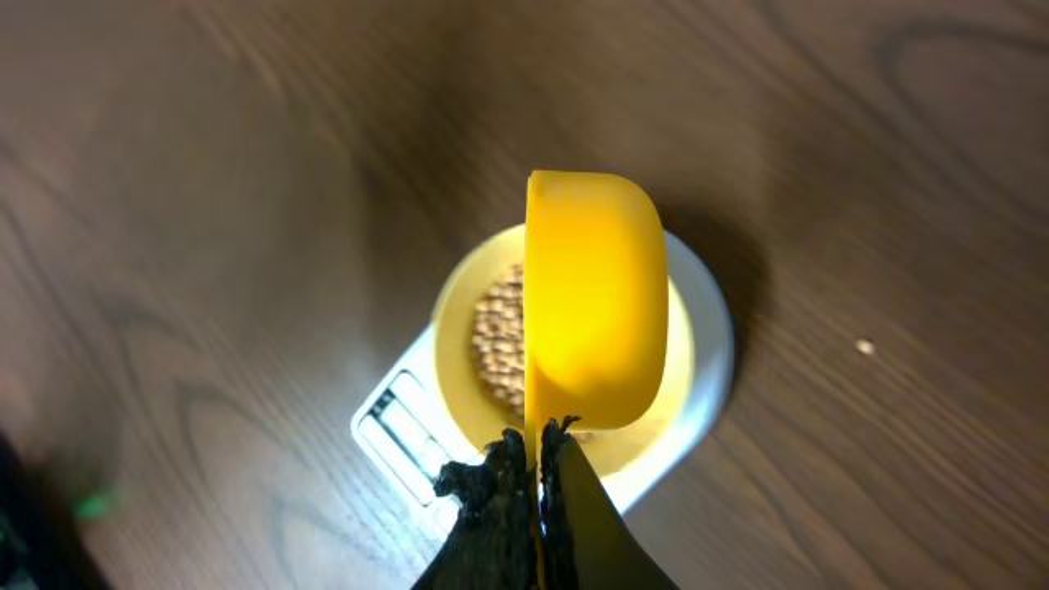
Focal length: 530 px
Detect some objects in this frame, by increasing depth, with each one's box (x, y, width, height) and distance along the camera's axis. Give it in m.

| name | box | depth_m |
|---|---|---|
| yellow bowl | [433, 225, 262, 252] | 0.259 |
| white kitchen scale | [351, 231, 383, 307] | 0.325 |

